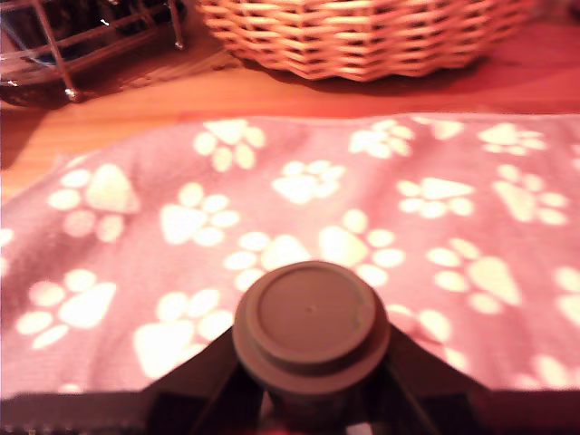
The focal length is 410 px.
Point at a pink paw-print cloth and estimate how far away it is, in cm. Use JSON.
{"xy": [299, 194], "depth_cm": 18.1}
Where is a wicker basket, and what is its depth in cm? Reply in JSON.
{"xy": [362, 37], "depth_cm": 21.8}
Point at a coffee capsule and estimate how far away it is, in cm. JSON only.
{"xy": [308, 324], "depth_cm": 8.6}
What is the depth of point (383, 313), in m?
0.090
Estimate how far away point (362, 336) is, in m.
0.081
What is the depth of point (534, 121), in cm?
21.9
